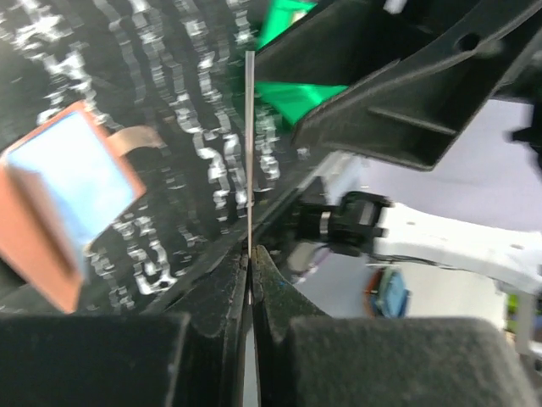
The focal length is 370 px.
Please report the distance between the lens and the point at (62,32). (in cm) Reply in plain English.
Measured from the camera, the point at (62,32) is 29.6 cm away.

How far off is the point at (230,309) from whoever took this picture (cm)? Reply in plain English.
The point at (230,309) has a depth from the camera of 8.2 cm.

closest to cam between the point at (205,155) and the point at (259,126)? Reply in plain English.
Of the two, the point at (205,155) and the point at (259,126), the one nearest the camera is the point at (205,155).

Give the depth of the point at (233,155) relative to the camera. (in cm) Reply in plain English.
The distance from the camera to the point at (233,155) comes out to 48.0 cm.

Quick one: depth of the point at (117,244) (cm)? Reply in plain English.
The point at (117,244) has a depth from the camera of 35.0 cm.

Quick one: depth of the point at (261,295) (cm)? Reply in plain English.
In this image, the depth of the point at (261,295) is roughly 9.2 cm.

